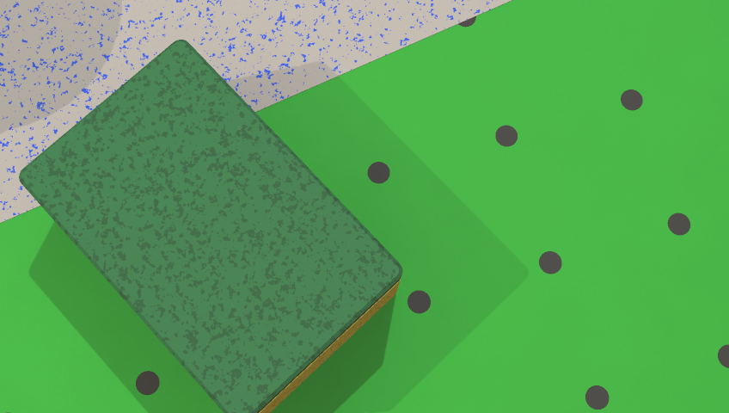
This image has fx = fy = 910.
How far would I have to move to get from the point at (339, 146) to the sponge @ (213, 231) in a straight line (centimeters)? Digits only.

6.1

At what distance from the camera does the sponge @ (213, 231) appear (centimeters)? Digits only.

24.1

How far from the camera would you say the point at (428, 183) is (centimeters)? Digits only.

28.4

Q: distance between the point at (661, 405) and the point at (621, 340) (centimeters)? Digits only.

2.2

